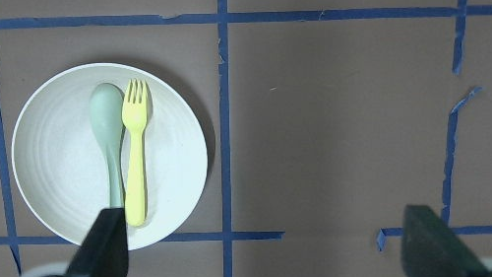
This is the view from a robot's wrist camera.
What distance along the pointing axis separates the jaws from the plate located at (x=56, y=169)?
31.4 centimeters
Give the lateral move that would center the gripper on the plate located at (x=56, y=169).
20.4 centimeters left
